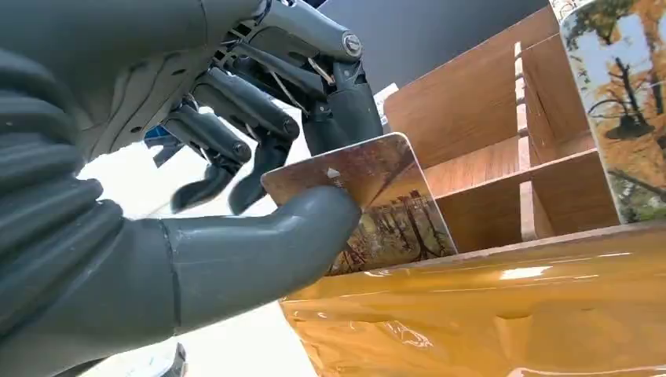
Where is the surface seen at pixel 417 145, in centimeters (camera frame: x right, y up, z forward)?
(5.6, 3.2, 24.1)

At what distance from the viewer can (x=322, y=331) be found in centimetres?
13.4

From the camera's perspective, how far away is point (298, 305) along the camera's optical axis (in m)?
0.14

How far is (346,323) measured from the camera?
125 mm

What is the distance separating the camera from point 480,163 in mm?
210

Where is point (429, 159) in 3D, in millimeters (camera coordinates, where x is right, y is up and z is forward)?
(65, 22, 243)

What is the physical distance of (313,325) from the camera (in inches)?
5.33

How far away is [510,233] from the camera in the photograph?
117mm

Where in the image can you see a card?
(378,200)

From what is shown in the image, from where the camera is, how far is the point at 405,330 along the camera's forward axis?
0.365 ft

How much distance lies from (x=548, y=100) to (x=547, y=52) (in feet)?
0.09

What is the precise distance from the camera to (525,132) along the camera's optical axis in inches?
4.99
